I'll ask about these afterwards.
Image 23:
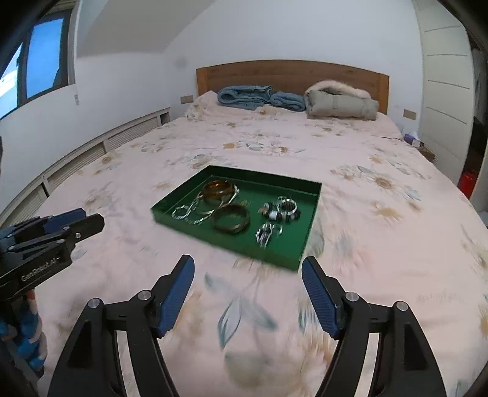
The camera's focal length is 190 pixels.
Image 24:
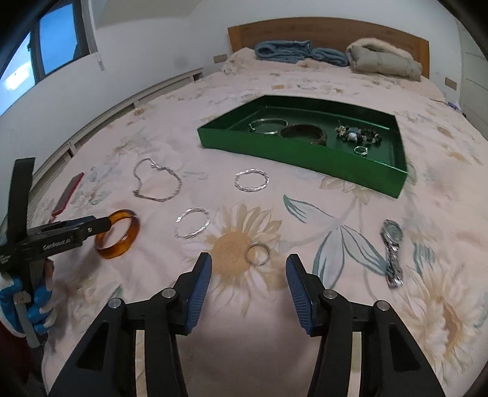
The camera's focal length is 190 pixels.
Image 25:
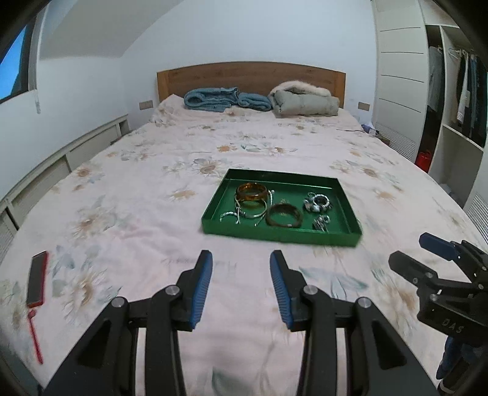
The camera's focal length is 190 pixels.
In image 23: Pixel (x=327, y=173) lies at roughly 48.9 centimeters from the camera.
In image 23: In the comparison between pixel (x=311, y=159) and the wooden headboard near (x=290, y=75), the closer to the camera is pixel (x=311, y=159).
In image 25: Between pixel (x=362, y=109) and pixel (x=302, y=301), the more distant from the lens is pixel (x=362, y=109).
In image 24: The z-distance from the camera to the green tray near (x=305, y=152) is 20.0 centimeters.
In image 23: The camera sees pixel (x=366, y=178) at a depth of 45.6 centimeters.
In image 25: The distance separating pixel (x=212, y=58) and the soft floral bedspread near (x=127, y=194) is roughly 161.2 centimeters.
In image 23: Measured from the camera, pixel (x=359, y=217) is 33.0 centimeters away.
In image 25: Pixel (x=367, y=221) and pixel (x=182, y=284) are 41.5 centimeters apart.
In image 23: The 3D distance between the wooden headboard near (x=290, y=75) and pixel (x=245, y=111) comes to 61.2 centimeters.
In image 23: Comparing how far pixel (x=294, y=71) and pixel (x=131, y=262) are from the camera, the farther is pixel (x=294, y=71).
